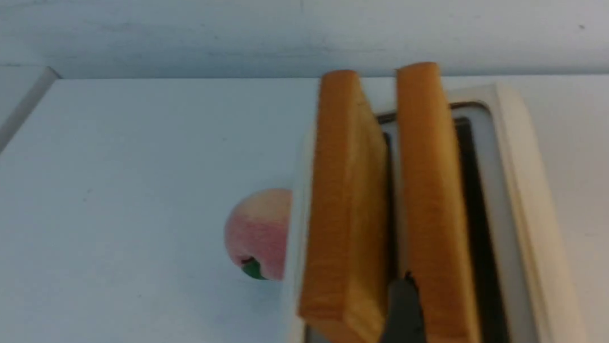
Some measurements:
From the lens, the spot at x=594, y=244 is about 361 millimetres away.
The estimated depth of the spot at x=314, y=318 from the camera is 183 millimetres.
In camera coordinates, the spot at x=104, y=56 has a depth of 742 millimetres.
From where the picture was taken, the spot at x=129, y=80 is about 743 millimetres away.
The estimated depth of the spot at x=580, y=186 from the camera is 391 millimetres.
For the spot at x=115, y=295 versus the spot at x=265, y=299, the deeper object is the spot at x=115, y=295.
